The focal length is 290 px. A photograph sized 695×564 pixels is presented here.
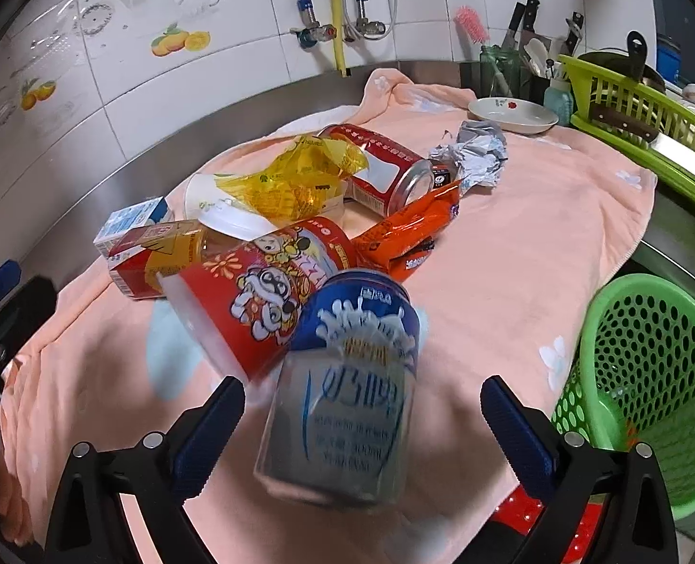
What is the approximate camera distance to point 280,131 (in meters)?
0.442

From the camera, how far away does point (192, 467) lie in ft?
0.209

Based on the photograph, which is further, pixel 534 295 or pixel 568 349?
pixel 534 295

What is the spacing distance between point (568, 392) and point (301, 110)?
59.7 cm

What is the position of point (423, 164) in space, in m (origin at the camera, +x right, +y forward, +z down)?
(0.062, 0.225, -0.098)

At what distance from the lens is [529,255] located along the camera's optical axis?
21.2 cm

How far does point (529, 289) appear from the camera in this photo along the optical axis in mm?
189

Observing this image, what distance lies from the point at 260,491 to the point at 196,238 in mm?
182

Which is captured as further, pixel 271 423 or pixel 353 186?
pixel 353 186

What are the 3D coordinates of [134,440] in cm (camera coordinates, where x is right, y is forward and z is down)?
(-16.4, 15.5, 11.6)

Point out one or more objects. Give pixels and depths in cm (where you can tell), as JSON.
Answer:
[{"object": "green mesh basket", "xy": [647, 378]}, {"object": "red noodle cup", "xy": [261, 300], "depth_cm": 14.7}, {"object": "red can", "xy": [385, 172], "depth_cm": 22.6}, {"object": "orange wrapper", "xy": [403, 235], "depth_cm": 18.4}]

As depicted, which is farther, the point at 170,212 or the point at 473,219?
the point at 170,212

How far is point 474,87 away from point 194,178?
0.613 m

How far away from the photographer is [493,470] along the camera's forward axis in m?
0.118

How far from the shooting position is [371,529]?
0.108 m

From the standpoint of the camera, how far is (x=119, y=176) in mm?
315

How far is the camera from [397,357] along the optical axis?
121 millimetres

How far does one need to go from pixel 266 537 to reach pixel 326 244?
17.7cm
